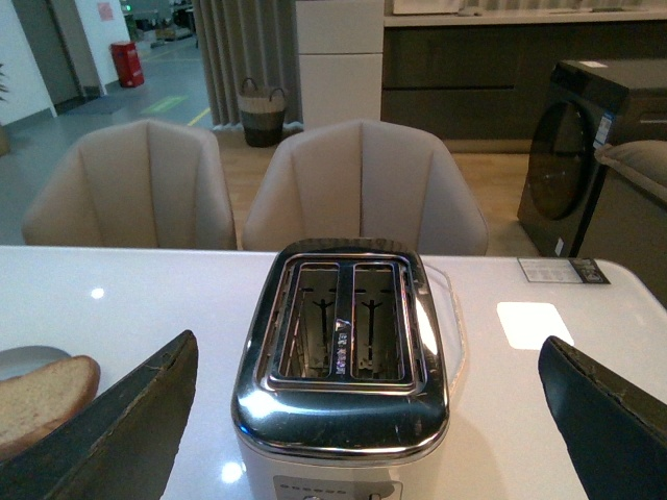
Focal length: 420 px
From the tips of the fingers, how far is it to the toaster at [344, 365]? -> 0.21 m
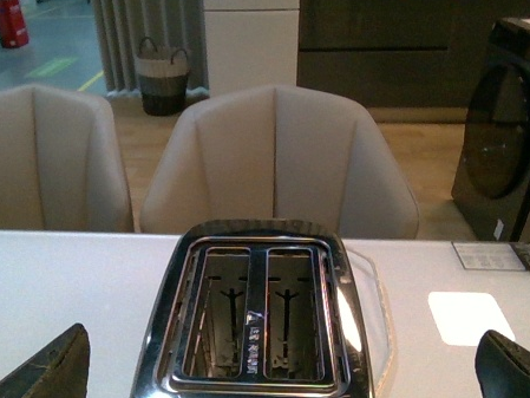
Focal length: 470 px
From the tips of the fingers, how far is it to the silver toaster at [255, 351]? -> 0.22 m
